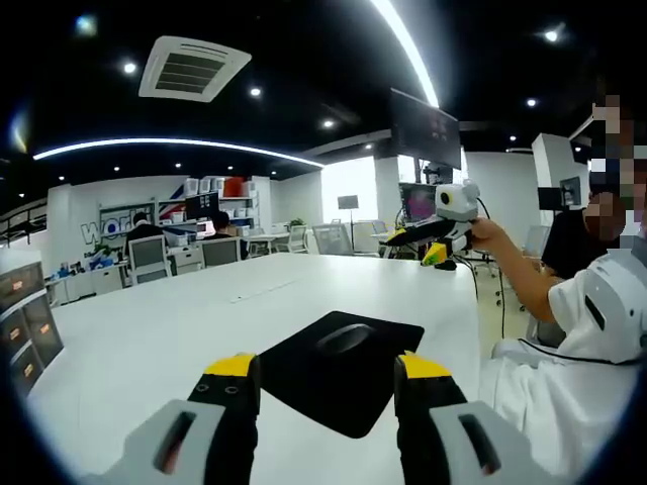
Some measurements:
Could you work out the distance between pixel (362, 231) and pixel (189, 212)? Measure in cm. Reply in plain English.
Answer:
The distance of pixel (362, 231) from pixel (189, 212) is about 410.4cm.
Measure the straight-line distance from the white desk seen at (202, 323) to the black mouse seen at (346, 337). Measure in cm. Reply in plain English.
Answer:
The estimated distance from the black mouse seen at (346, 337) to the white desk seen at (202, 323) is 32.7cm.
Guess how far the white desk seen at (202, 323) is from the lens. Measure in cm. Reply in plain English.
Answer:
The white desk seen at (202, 323) sits 40.4cm from the camera.
Not the pixel distance, the real one: how far is pixel (421, 332) from pixel (202, 343)? Measure in cm. Reply in plain English.
Answer:
The distance from pixel (421, 332) to pixel (202, 343) is 40.2cm.
